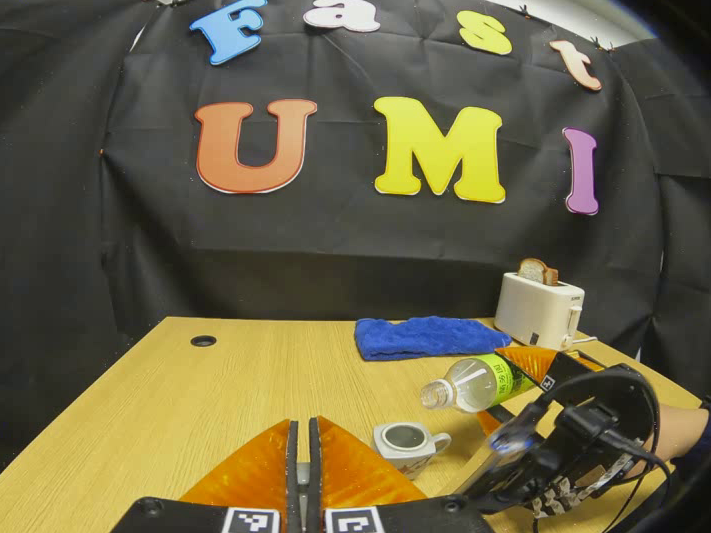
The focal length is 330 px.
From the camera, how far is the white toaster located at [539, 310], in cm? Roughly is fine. About 59 cm.
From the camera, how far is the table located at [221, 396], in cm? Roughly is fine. About 38 cm.
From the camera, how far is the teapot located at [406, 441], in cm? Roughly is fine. About 25 cm.
